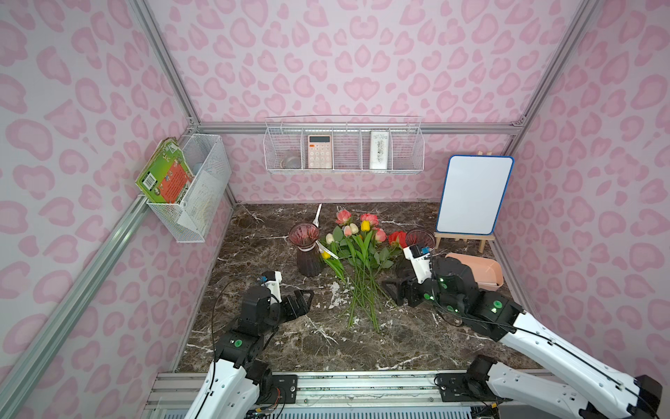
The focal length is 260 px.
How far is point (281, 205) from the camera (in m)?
1.24
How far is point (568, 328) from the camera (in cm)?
81.5
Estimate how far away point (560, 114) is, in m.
0.83
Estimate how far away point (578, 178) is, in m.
0.78
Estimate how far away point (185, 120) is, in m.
0.92
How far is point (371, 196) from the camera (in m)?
1.27
